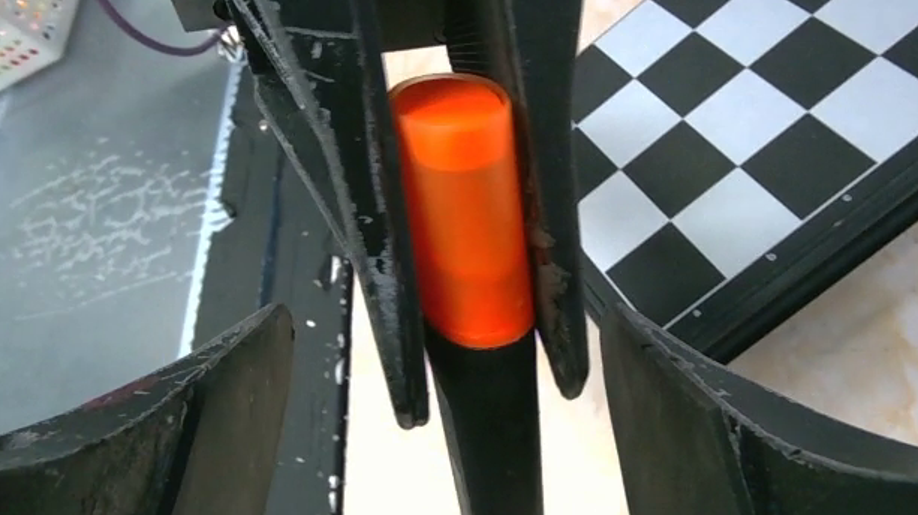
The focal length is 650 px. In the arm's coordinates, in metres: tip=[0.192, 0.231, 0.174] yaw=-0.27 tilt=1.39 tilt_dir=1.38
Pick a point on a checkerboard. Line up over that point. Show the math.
Checkerboard: pixel (854, 26)
Spot straight below the gripper: (610, 446)
Error right in the picture ≈ 0.132 m
Error up in the picture ≈ 0.153 m
Picture right, in the arm's axes = (cos(yaw), sin(yaw)) = (cos(-0.27), sin(-0.27)) = (0.964, -0.267)
Picture up, in the arm's axes = (-sin(yaw), cos(yaw)) = (0.267, 0.964)
Move = error right * picture right + error up * picture up = 0.132 * (0.964, -0.267) + 0.153 * (0.267, 0.964) = (0.168, 0.112) m
Goal = tip + move = (0.192, 0.231) + (0.168, 0.112) = (0.360, 0.343) m
Length of the move = sqrt(0.168^2 + 0.112^2) = 0.202 m
Lined up before moving (within 0.02 m)? 0.202 >= 0.02, so no
